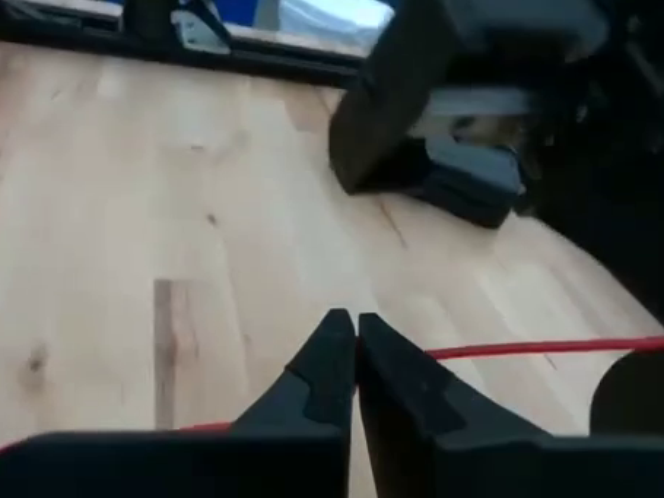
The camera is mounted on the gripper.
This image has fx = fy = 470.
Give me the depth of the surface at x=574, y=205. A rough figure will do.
around 0.14 meters
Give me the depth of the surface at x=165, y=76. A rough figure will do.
around 0.47 meters
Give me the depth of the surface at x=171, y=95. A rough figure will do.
around 0.44 meters
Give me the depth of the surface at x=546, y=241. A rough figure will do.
around 0.41 meters
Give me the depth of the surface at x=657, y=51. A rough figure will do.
around 0.11 meters
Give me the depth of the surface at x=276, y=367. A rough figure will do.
around 0.24 meters
